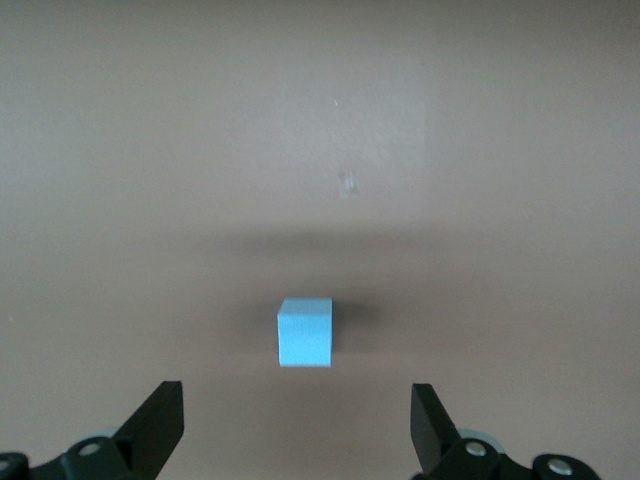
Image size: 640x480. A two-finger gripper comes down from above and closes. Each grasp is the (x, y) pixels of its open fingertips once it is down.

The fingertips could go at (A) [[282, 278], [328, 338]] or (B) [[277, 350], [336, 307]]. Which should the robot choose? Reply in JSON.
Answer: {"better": "B", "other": "finger_hits_object"}

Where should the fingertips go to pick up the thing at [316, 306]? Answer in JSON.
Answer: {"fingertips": [[272, 330], [340, 330]]}

